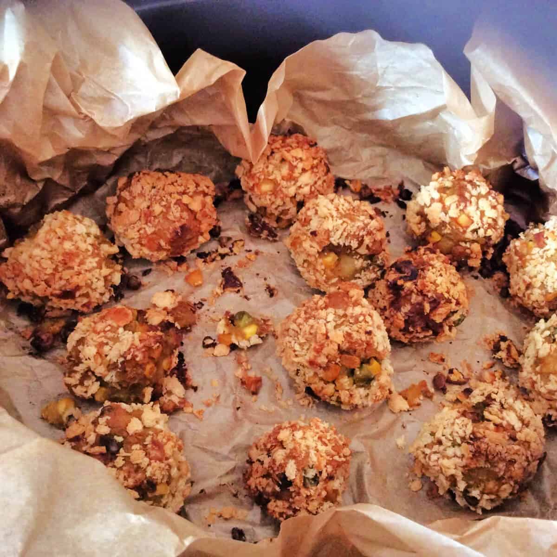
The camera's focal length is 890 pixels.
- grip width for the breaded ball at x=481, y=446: 5 centimetres
